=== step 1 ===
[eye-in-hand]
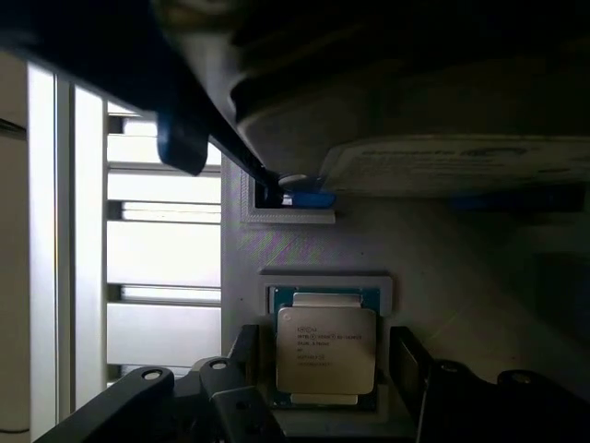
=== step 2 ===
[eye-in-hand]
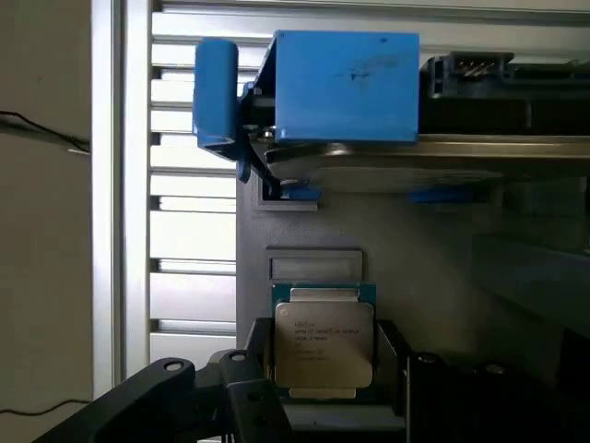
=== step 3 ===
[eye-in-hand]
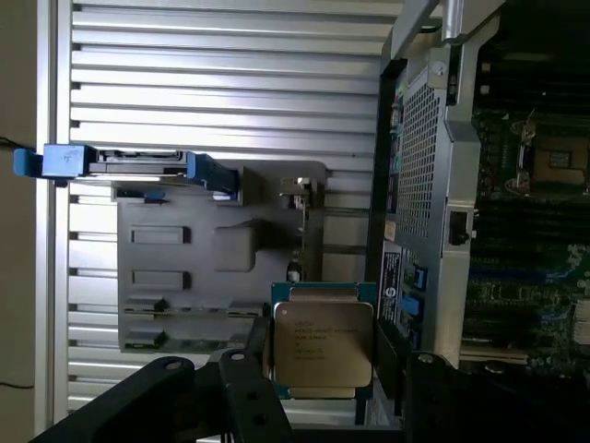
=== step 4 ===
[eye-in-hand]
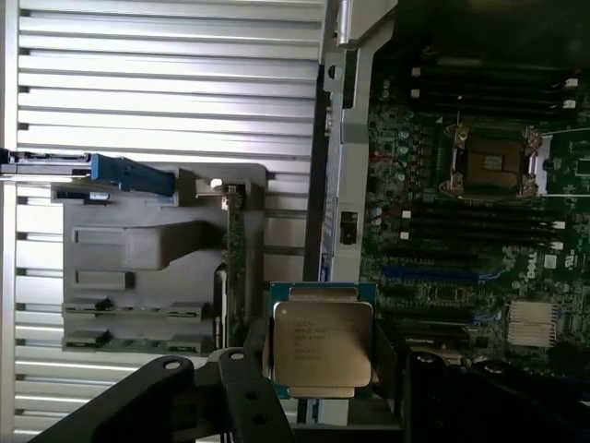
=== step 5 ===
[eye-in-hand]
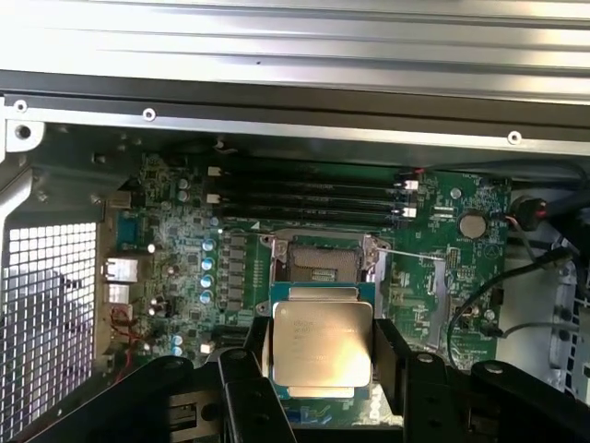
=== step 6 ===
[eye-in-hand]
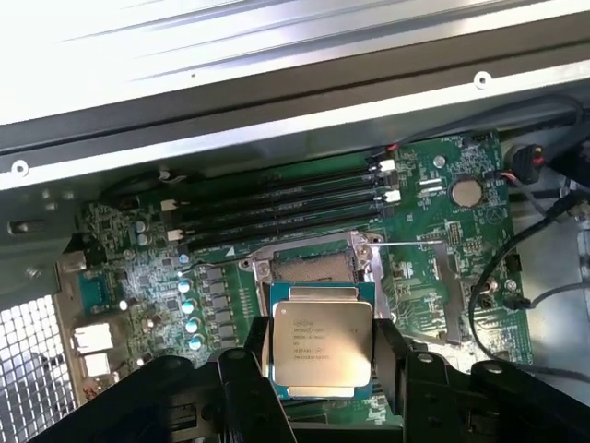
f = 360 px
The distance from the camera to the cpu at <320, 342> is 0.140 m.
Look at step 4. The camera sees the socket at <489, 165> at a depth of 0.360 m.
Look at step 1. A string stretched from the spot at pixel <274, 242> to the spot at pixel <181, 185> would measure 0.052 m.
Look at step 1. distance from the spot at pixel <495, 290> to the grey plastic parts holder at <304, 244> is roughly 0.090 m
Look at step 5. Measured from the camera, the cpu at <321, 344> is 0.141 m away.
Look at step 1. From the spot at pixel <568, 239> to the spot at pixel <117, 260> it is 0.208 m.
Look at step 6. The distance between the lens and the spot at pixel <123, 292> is 0.263 m.
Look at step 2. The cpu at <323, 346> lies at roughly 0.142 m from the camera.
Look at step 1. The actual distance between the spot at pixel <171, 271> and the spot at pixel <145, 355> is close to 0.043 m.
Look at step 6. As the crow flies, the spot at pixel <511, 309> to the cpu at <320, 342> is 0.176 m.
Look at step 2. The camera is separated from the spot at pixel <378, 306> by 0.225 m.
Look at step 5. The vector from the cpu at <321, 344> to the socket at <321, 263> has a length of 0.147 m.
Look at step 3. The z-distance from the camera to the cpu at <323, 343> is 0.138 m.
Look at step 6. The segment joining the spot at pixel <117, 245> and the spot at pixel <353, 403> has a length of 0.207 m.
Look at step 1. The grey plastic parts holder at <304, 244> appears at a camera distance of 0.164 m.
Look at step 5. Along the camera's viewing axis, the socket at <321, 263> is 0.287 m out.
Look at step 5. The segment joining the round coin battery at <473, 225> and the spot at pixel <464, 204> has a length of 0.018 m.
